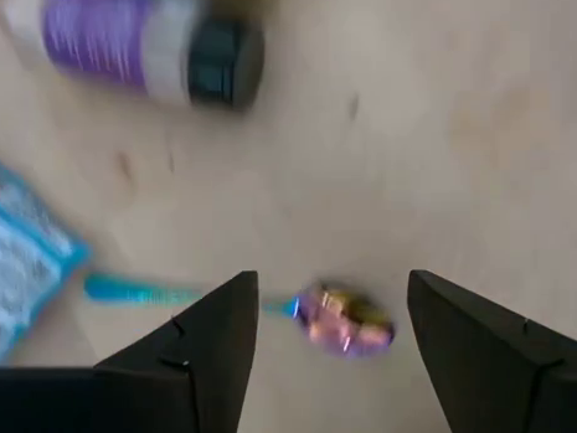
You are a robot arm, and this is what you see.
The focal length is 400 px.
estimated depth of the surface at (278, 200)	0.209 meters
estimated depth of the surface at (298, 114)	0.204 meters
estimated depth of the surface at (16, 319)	0.214 meters
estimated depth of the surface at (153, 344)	0.065 meters
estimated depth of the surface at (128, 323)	0.228 meters
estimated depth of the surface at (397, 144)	0.197 meters
